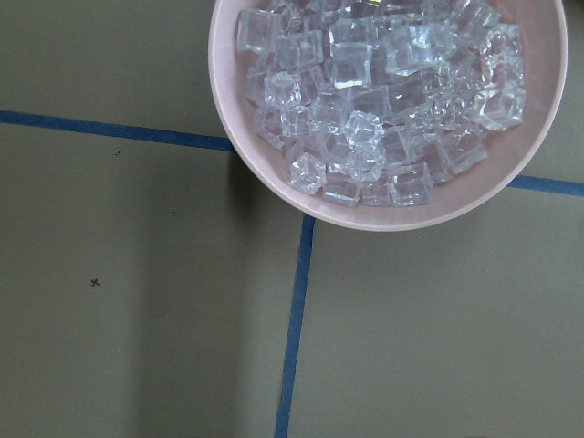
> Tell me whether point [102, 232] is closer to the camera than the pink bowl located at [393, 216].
no
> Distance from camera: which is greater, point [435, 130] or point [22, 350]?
point [22, 350]
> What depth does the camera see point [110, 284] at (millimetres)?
about 352 mm
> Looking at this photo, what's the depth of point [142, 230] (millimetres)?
about 349 mm
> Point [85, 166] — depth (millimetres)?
about 348 mm
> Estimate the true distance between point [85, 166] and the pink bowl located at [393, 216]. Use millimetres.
about 252 mm
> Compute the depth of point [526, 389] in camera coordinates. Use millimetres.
about 346 mm
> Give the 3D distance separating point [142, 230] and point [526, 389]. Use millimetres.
about 342 mm
